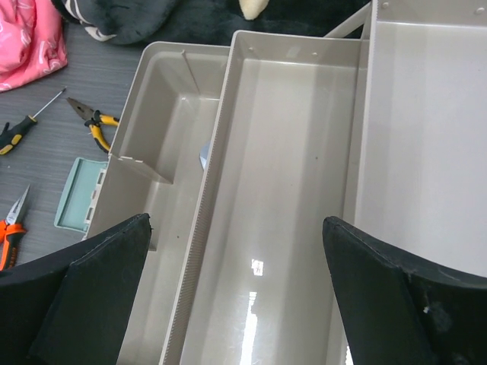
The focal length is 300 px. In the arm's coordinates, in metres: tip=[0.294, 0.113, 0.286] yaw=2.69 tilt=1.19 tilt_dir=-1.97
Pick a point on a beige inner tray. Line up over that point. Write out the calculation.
Beige inner tray: pixel (276, 175)
Where the gripper would land: (256, 250)
Gap right in the image ~ 0.021 m
Gap up in the image ~ 0.074 m
Image right, in the arm's axes = (cos(yaw), sin(yaw)) = (cos(2.69), sin(2.69)) = (-0.900, 0.436)
Image up, in the arm's axes = (-sin(yaw), cos(yaw)) = (-0.436, -0.900)
Move = gap right * image right + gap up * image up = 0.021 * (-0.900, 0.436) + 0.074 * (-0.436, -0.900) = (-0.051, -0.057) m
New position = tip + move = (0.294, 0.113) + (-0.051, -0.057) = (0.243, 0.056) m
Length of the move = sqrt((-0.051)**2 + (-0.057)**2) = 0.076 m
Already lined up (within 0.02 m)? 0.076 >= 0.02, so no
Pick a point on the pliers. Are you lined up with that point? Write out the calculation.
Pliers: pixel (93, 118)
Where the gripper would land: (256, 250)
Gap right in the image ~ -0.271 m
Gap up in the image ~ 0.225 m
Image right, in the arm's axes = (cos(yaw), sin(yaw)) = (cos(2.69), sin(2.69)) = (-0.900, 0.436)
Image up, in the arm's axes = (-sin(yaw), cos(yaw)) = (-0.436, -0.900)
Move = gap right * image right + gap up * image up = -0.271 * (-0.900, 0.436) + 0.225 * (-0.436, -0.900) = (0.146, -0.321) m
New position = tip + move = (0.294, 0.113) + (0.146, -0.321) = (0.440, -0.208) m
Length of the move = sqrt(0.146**2 + (-0.321)**2) = 0.353 m
Lined up (within 0.02 m)? 0.353 >= 0.02, so no
